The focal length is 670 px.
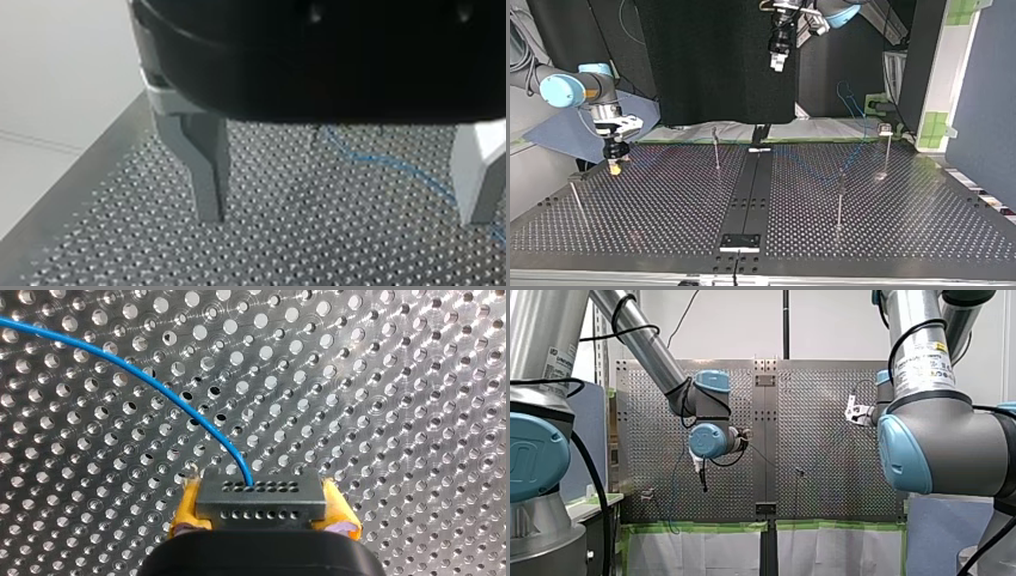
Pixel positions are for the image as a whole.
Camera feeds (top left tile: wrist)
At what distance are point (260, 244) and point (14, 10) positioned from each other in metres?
1.268

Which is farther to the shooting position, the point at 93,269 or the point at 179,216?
the point at 179,216

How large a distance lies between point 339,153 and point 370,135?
0.067m

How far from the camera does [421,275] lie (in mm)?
687

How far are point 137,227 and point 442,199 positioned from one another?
1.193ft

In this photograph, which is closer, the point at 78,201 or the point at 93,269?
the point at 93,269

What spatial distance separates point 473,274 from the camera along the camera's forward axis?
0.692 metres

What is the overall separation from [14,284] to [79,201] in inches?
5.24

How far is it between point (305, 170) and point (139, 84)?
0.992 metres

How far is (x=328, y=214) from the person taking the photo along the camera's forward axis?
76.5 centimetres

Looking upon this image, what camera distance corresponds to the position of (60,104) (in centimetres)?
188.1

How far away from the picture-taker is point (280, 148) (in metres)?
0.871

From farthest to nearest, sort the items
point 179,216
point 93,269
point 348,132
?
point 348,132 > point 179,216 > point 93,269

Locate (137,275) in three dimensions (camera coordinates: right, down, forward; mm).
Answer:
(-115, 133, 671)

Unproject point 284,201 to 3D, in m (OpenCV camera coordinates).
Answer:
(0.037, 0.068, 0.779)

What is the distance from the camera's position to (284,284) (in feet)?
2.196

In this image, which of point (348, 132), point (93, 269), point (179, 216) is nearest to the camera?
point (93, 269)

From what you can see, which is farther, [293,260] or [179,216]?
[179,216]

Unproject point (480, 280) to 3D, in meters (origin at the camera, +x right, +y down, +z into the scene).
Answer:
(0.240, 0.145, 0.686)

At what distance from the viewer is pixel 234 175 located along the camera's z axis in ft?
2.683

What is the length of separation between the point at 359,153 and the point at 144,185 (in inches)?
11.08

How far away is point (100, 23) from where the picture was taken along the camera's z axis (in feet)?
5.484

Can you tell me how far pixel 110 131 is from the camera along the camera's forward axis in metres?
0.882
